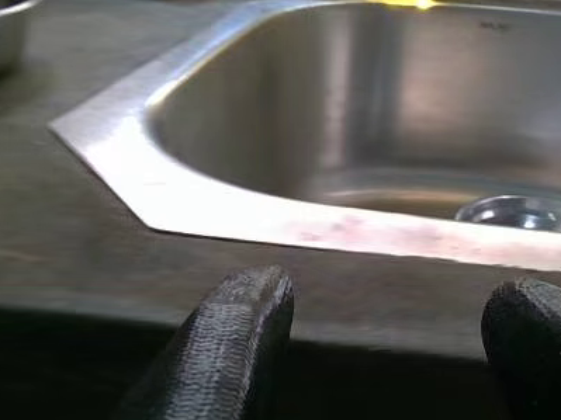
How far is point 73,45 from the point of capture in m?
0.37

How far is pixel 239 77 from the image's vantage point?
40.9 centimetres

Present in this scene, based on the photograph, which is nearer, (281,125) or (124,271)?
(124,271)

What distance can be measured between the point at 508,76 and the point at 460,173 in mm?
110

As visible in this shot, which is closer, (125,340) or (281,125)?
(125,340)

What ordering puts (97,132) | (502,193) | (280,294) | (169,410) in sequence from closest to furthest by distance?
(169,410), (280,294), (97,132), (502,193)

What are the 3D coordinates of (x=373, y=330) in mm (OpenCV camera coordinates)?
(21, 27, 125)

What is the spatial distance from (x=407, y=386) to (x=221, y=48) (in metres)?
0.30

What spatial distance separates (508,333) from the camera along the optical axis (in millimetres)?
88

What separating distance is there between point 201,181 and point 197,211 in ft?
0.07

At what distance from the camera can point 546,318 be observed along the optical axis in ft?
0.25

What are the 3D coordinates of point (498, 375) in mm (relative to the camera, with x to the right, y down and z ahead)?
(37, 28, 92)

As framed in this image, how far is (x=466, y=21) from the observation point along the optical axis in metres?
0.56

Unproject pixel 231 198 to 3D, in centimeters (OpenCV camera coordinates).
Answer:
(-1.5, -0.4, 18.3)

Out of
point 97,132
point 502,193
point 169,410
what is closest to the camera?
point 169,410

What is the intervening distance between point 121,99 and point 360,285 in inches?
6.98

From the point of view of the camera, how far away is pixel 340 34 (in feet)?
1.78

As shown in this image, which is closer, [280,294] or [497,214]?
[280,294]

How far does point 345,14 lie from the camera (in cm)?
54.2

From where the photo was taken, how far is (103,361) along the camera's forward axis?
5.47 inches

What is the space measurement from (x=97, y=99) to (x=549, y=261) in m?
0.21

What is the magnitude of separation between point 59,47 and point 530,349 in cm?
35.3

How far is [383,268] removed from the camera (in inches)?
5.76
